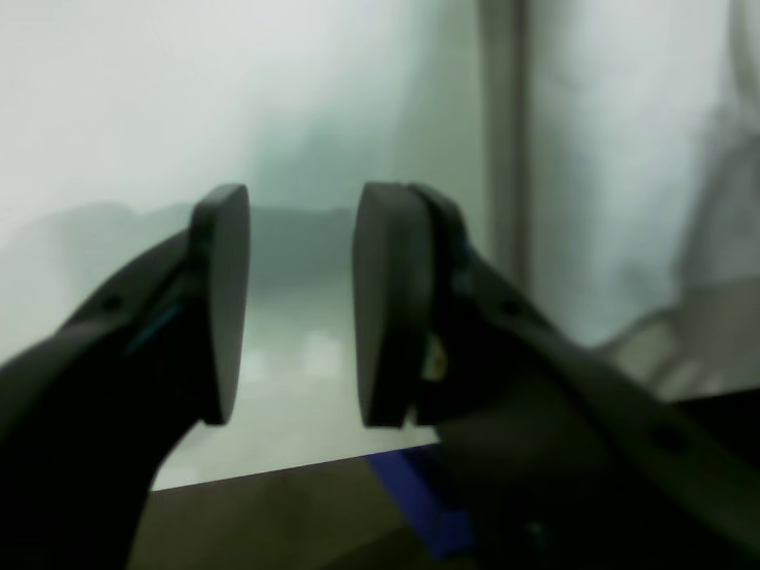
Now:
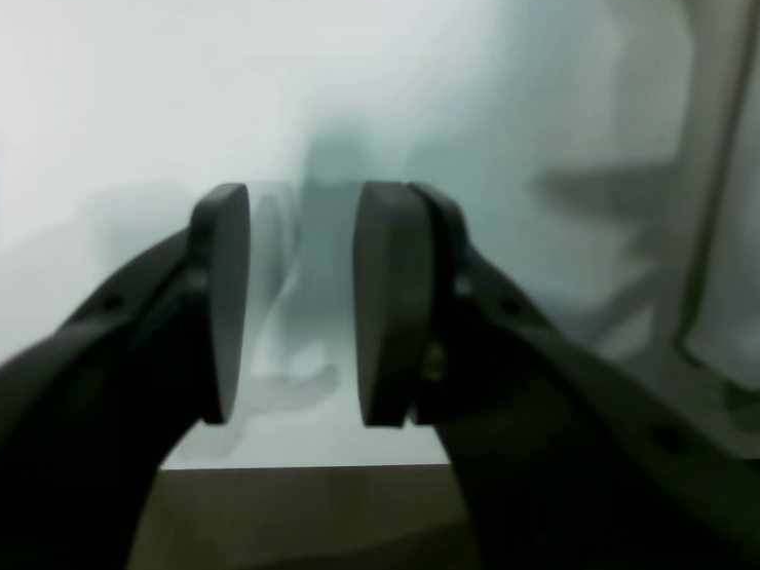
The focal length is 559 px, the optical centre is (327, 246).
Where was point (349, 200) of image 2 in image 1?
hidden
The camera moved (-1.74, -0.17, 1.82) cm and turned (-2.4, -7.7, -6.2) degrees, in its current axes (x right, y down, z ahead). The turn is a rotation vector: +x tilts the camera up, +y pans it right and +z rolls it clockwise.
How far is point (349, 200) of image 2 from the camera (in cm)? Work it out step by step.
Match in image 1: hidden, so can't triangulate
Estimated depth ≈ 15.1 cm
